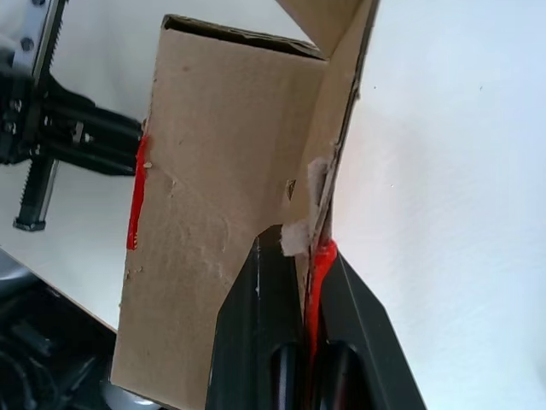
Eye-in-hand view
How far apart are point (206,232) and point (228,310) in real space, point to point? No need to be exact. -> roughly 5 cm
hey which is further back, point (206,232) or point (228,310) -> point (206,232)
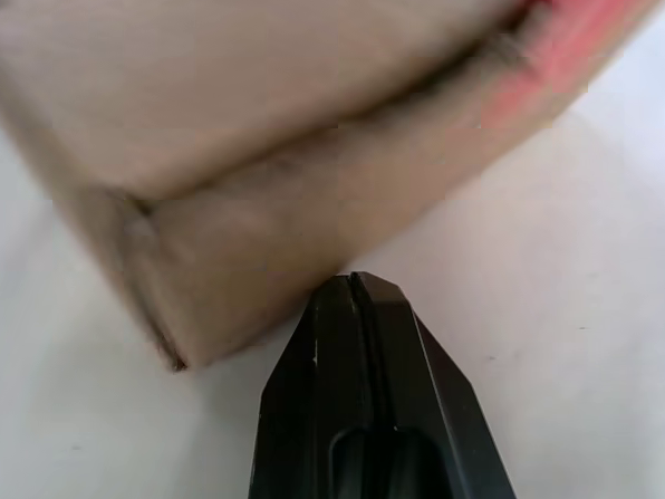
How far apart are point (530,320) and point (352,258) in real space, point to point? No need to be exact. -> roughly 5 cm
